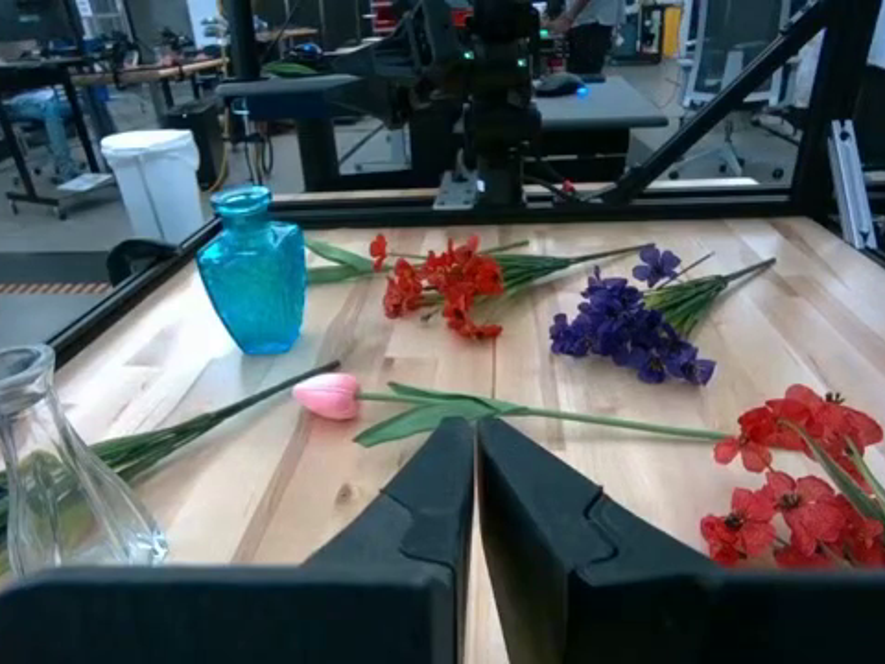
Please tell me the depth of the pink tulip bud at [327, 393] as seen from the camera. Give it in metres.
Roughly 0.387 m.
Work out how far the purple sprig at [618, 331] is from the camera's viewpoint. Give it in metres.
Its depth is about 0.420 m.
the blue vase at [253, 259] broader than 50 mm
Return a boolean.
True
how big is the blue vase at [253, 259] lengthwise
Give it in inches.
Best guess, 5.1 in.
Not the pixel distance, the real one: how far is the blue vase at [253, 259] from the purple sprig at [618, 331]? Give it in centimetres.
Around 27.0 cm, point to point.
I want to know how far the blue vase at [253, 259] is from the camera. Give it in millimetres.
The camera is 443 mm from the blue vase at [253, 259].
